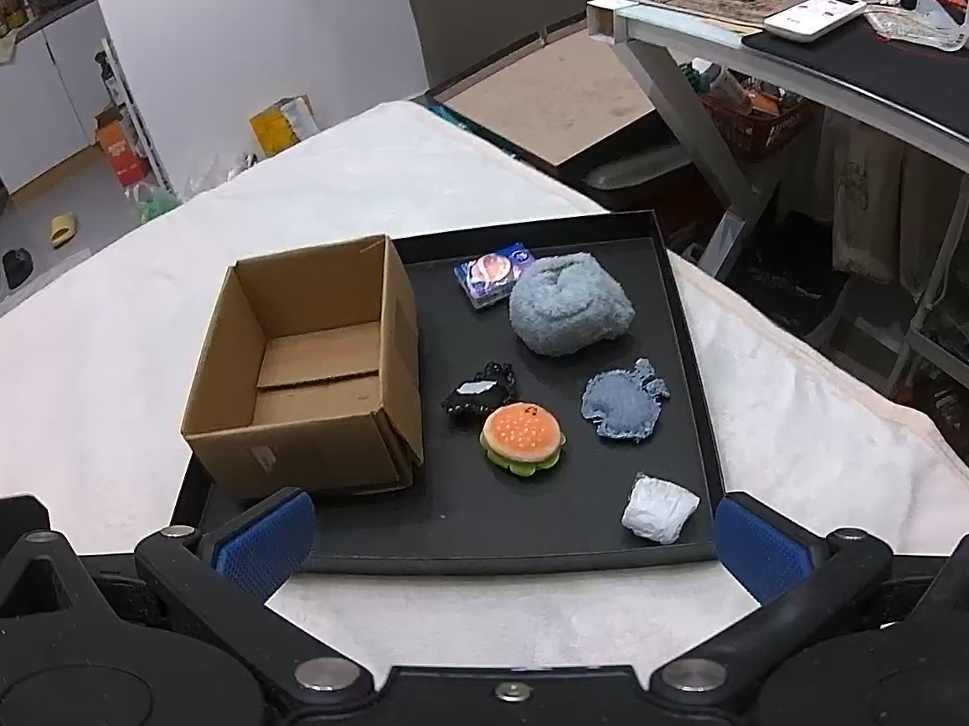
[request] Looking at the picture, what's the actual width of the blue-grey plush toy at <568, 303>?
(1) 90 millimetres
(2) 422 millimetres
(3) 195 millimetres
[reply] 1
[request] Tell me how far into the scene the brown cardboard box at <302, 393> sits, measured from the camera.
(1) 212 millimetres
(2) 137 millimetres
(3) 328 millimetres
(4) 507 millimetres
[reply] 4
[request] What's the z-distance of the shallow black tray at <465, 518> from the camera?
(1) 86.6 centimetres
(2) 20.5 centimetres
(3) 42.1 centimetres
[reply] 3
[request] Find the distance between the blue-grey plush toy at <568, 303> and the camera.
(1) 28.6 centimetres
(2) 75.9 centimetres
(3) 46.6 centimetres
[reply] 3
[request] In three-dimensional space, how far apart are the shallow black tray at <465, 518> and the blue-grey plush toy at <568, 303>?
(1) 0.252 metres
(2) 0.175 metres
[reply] 2
